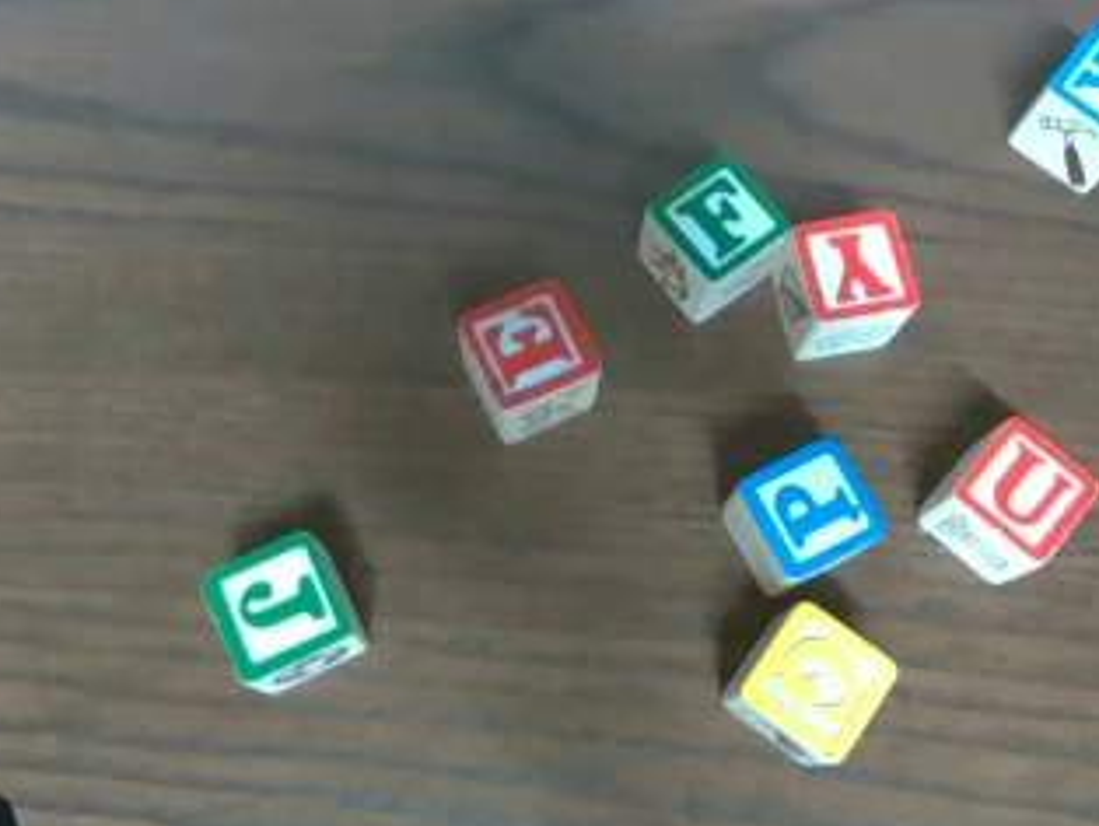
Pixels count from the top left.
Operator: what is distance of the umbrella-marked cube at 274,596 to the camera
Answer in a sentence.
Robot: I'd say 28.2 cm.
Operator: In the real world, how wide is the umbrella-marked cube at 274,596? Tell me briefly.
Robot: Approximately 3.0 cm.
